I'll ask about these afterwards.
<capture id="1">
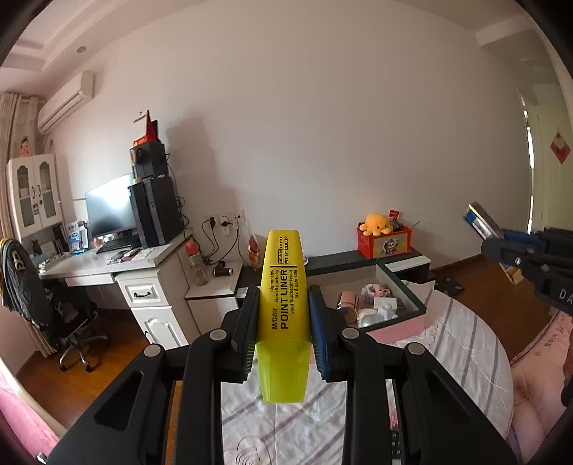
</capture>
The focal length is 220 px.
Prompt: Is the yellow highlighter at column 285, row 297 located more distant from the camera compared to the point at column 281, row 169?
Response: No.

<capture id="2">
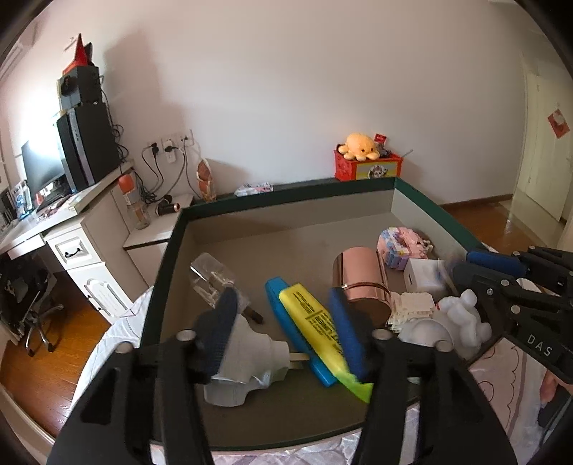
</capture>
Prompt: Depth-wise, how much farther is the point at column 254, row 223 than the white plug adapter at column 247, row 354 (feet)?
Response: Approx. 0.5 feet.

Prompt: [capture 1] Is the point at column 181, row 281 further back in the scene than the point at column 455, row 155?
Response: No.

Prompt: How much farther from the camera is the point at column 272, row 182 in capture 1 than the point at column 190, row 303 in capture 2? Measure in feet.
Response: 3.8 feet.

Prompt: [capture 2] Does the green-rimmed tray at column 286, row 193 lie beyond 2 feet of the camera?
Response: No.

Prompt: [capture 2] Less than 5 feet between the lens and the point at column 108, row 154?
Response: Yes.

